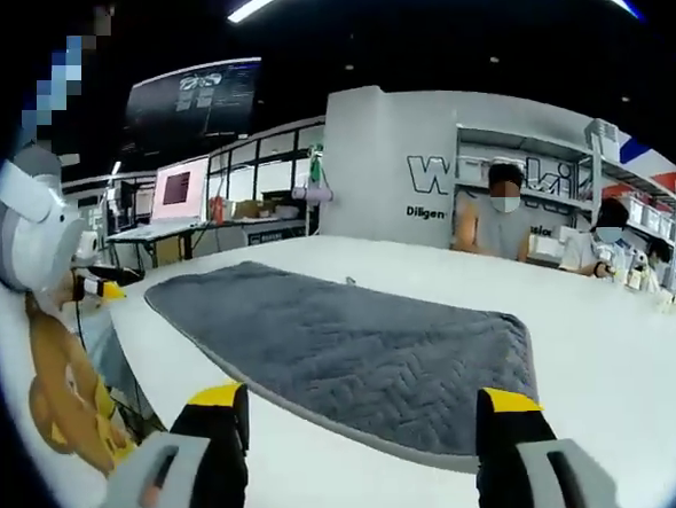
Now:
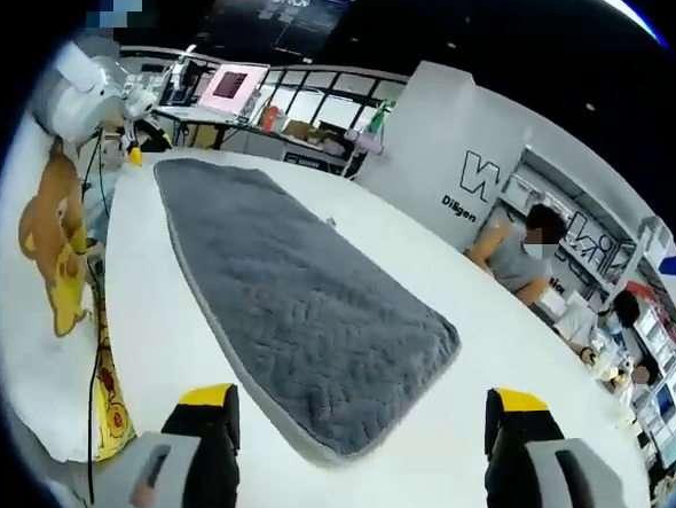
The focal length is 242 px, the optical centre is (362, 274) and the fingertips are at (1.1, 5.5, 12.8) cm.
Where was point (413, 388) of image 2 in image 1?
[526, 378]
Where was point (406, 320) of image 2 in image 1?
[477, 331]
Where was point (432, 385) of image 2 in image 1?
[534, 368]
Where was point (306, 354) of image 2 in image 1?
[446, 405]
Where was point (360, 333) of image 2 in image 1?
[462, 362]
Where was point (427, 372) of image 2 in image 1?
[524, 360]
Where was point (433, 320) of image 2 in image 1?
[493, 319]
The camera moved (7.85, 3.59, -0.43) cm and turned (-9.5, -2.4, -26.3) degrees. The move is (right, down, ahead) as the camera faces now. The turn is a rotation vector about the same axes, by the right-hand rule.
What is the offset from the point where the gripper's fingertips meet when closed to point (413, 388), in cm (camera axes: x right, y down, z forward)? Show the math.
In image 1: (526, 378)
Lens distortion: too large to triangulate
Depth ≈ 22.6 cm
Right of the camera ≈ 5.2 cm
Down from the camera ≈ 11.7 cm
Offset = (right, down, depth) − fingertips = (5.2, 11.7, 22.6) − (1.1, 5.5, 12.8) = (4.1, 6.2, 9.8) cm
Is that point where the fingertips would close? no
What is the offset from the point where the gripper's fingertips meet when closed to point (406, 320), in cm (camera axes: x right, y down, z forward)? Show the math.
In image 1: (477, 331)
Lens distortion: too large to triangulate
Depth ≈ 32.8 cm
Right of the camera ≈ 6.0 cm
Down from the camera ≈ 6.4 cm
Offset = (right, down, depth) − fingertips = (6.0, 6.4, 32.8) − (1.1, 5.5, 12.8) = (4.9, 0.9, 20.0) cm
Is that point where the fingertips would close? no
